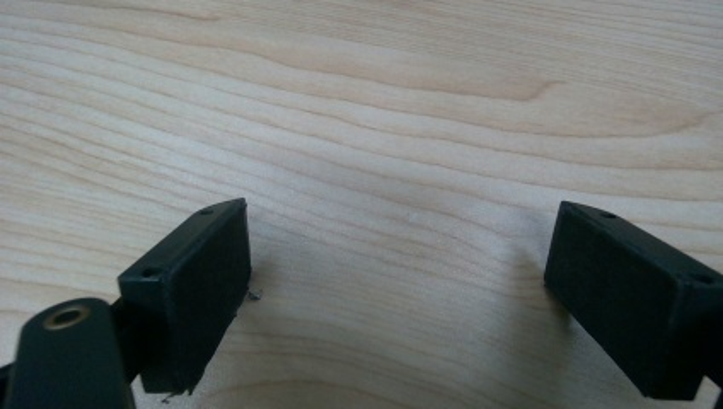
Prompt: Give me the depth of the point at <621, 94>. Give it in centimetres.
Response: 13.1

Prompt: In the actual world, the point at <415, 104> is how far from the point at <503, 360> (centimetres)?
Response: 8.5

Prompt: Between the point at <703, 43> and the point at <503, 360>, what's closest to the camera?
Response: point at <503, 360>

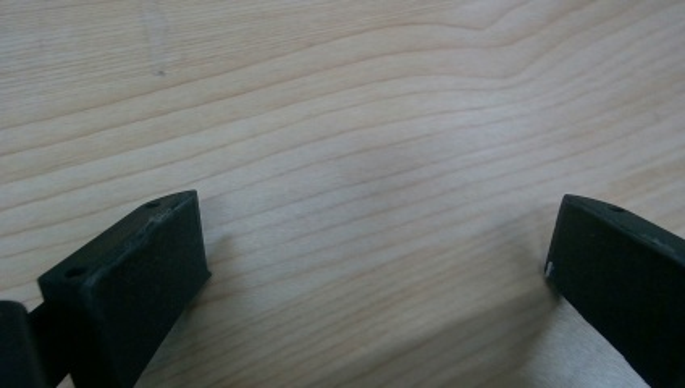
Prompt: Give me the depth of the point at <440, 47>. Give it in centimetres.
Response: 13.4

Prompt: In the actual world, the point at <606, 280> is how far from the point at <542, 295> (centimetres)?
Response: 2.8

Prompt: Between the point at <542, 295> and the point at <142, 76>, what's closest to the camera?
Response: point at <542, 295>

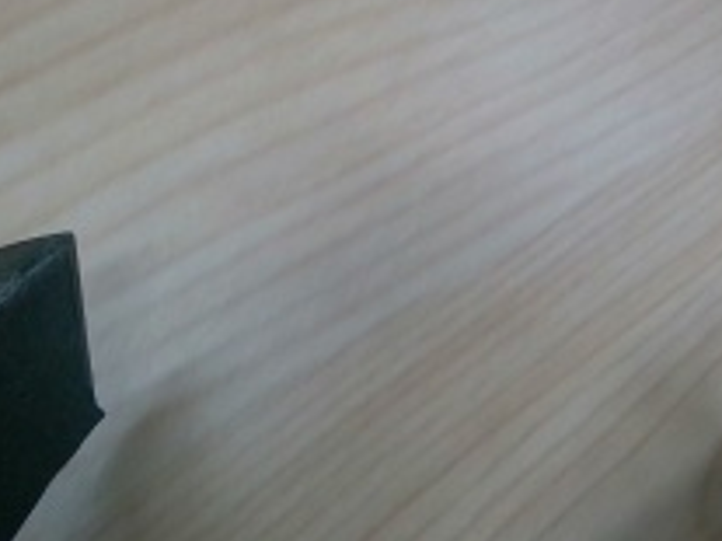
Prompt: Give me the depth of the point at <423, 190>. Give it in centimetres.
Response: 12.4

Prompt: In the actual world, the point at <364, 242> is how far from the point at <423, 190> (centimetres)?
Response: 1.4

